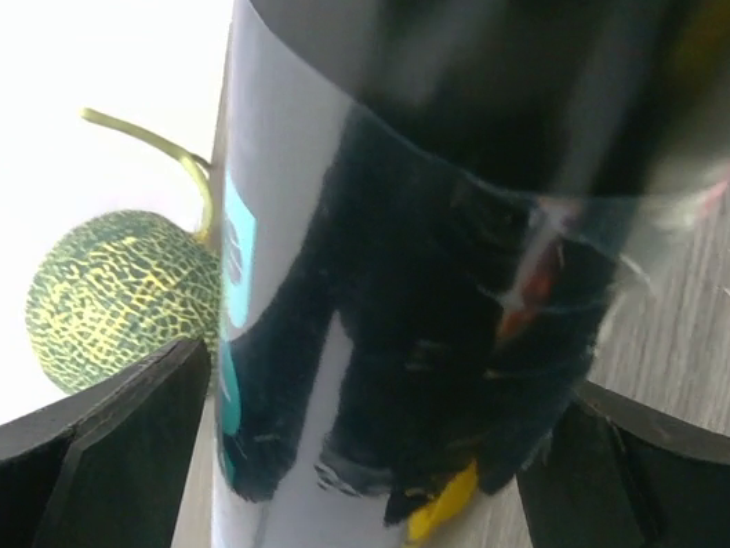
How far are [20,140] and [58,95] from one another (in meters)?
0.04

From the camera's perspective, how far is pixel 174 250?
28.0 cm

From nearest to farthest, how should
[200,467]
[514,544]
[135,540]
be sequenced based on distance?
[135,540] < [514,544] < [200,467]

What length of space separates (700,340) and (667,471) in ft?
0.46

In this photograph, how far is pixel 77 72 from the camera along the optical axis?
0.33m

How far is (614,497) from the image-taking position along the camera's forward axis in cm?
8.3

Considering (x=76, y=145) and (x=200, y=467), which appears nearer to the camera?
(x=76, y=145)

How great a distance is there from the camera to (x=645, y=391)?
19.7 cm

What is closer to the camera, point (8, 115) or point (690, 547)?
point (690, 547)

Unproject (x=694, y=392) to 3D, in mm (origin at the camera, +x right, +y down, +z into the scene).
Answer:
(115, 41, 187)

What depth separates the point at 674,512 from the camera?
0.07m

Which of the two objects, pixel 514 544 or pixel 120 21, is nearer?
pixel 514 544

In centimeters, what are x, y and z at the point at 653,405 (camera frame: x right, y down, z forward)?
(10.5, 4.8, 19.5)

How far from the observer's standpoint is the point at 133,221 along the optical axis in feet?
0.94

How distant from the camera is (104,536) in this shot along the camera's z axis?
89mm

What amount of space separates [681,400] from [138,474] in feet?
0.58

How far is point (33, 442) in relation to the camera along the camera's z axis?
7.9 centimetres

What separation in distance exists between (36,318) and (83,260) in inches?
1.54

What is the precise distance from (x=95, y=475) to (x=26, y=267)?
0.30 metres

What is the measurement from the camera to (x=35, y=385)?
346 mm

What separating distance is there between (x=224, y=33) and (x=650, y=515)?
40.5cm

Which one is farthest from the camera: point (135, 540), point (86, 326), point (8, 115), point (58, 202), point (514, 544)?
point (58, 202)

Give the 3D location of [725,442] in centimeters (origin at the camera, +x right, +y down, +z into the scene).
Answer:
(5.3, 2.5, 7.8)
